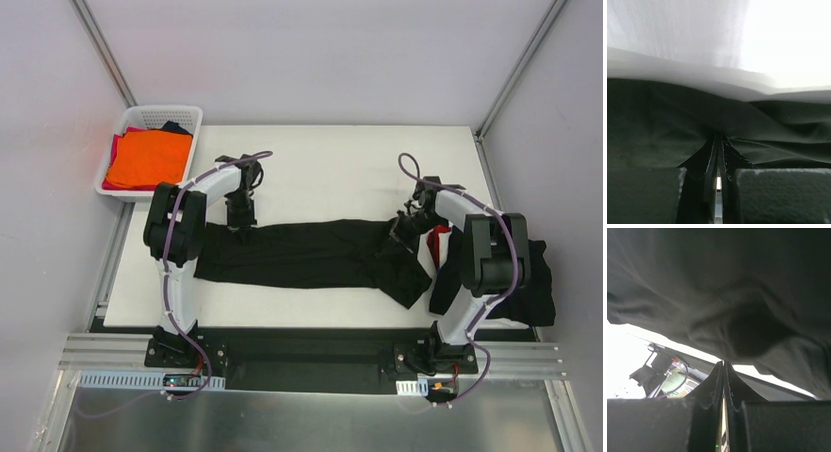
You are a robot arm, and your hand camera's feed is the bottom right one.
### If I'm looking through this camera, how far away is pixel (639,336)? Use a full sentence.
The scene depth at pixel (639,336) is 67.2 cm.

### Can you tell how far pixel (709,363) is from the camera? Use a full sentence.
Pixel (709,363) appears at a camera distance of 44.6 cm.

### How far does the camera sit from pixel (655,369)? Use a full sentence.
The camera is separated from pixel (655,369) by 61.8 cm.

